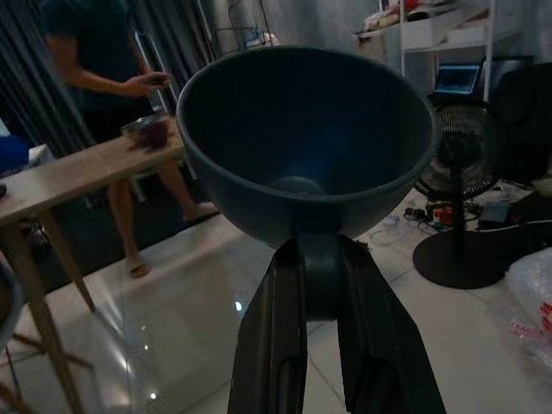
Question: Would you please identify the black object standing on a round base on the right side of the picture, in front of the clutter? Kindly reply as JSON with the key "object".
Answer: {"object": "fan"}

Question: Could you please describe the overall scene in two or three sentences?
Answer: A dark bluish bowl is held by a black gripper in a dimly lit room with shiny, pale floor tiles. A wooden table stands on the left, with dark curtains behind it. On the right there are white shelves, a lit laptop screen and assorted clutter on the floor.

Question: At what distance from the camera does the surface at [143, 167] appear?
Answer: approx. 96.6 cm

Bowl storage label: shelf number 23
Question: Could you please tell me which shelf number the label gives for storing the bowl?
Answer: Shelf number 23

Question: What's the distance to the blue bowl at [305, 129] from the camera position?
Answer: approx. 16.5 cm

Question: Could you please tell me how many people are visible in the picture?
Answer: There is one person visible.

